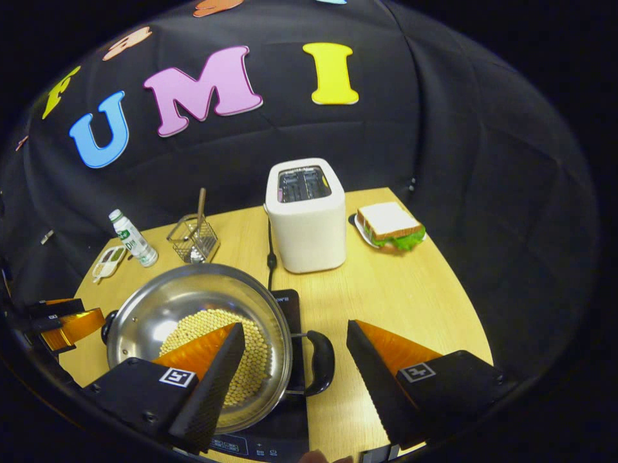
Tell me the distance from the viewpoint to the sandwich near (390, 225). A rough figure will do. 389 mm
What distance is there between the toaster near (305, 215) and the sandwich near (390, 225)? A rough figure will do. 192 mm
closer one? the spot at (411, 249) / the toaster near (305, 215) The toaster near (305, 215)
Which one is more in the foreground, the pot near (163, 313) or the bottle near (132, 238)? The pot
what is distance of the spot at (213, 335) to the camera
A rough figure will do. 110 mm
